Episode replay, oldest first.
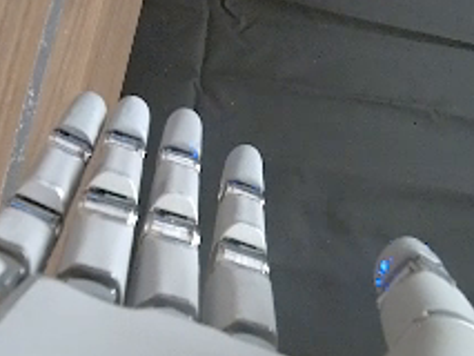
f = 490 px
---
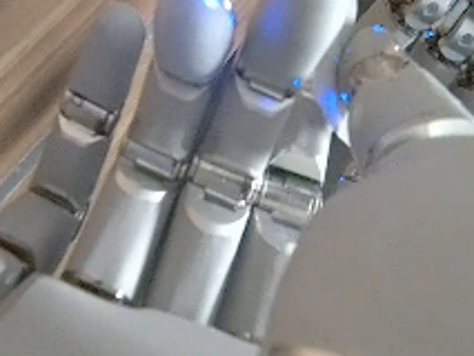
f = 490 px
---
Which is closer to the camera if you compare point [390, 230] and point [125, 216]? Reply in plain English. Comparing how far point [390, 230] and point [125, 216] are from the camera, the nearer is point [390, 230].
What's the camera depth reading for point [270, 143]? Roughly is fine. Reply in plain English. The camera depth at point [270, 143] is 0.12 meters.
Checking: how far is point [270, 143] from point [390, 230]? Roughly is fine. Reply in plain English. The straight-line distance between point [270, 143] and point [390, 230] is 0.06 meters.
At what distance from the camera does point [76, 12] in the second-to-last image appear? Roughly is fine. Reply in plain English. The estimated depth of point [76, 12] in the second-to-last image from the camera is 0.31 meters.
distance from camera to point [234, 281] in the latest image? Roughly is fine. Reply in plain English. Point [234, 281] in the latest image sits 0.12 meters from the camera.
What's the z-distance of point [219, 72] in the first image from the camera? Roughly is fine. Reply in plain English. The distance between the lens and point [219, 72] in the first image is 0.59 meters.
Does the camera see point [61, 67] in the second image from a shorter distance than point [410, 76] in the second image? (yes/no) No
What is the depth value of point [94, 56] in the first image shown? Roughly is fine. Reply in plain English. By my estimate, point [94, 56] in the first image shown is 0.38 meters from the camera.
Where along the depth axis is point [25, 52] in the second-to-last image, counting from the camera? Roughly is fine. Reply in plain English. Point [25, 52] in the second-to-last image lies at roughly 0.24 meters from the camera.
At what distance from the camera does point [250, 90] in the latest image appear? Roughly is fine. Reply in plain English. From where the picture was taken, point [250, 90] in the latest image is about 0.12 meters away.
